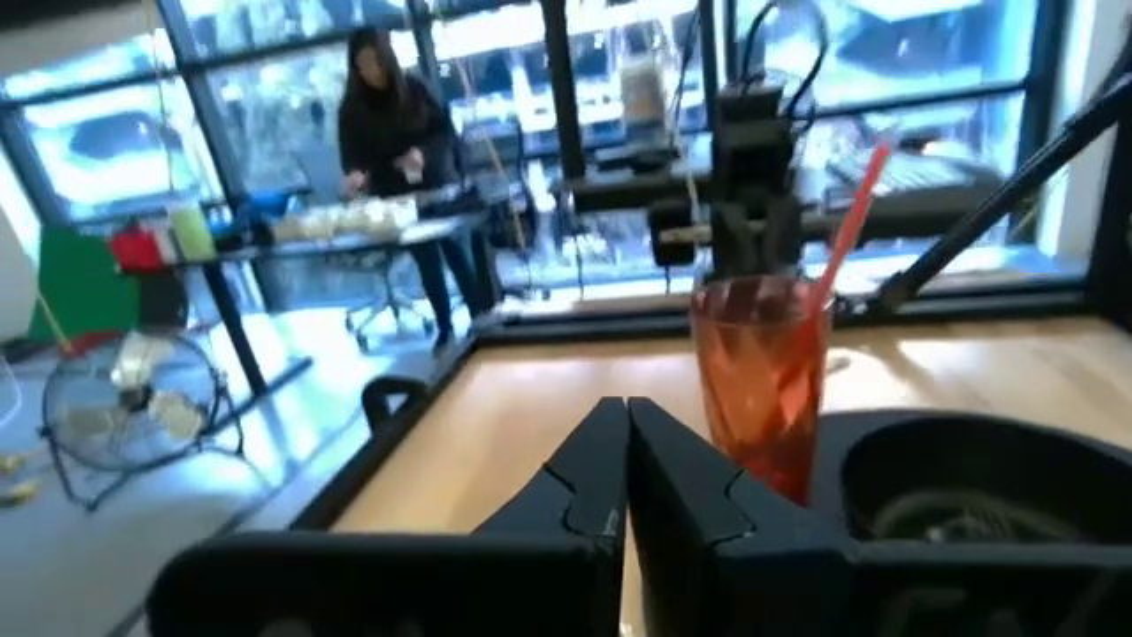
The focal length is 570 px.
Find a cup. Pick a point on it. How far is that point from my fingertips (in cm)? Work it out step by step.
Where the fingertips would meet: at (624, 424), depth ≈ 11.0 cm
Cup: at (761, 333), depth ≈ 35.5 cm
Ahead = object depth − fingertip depth = 35.5 − 11.0 = 24.5 cm
Right of the fingertips ≈ 10.8 cm
Down from the fingertips ≈ -1.3 cm
Distance = √(ahead² + right² + down²) = √(24.5² + 10.8² + (-1.3)²) = 26.8 cm
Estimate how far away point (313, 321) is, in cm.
396.3
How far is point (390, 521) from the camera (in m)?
0.490
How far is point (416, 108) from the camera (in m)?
2.683
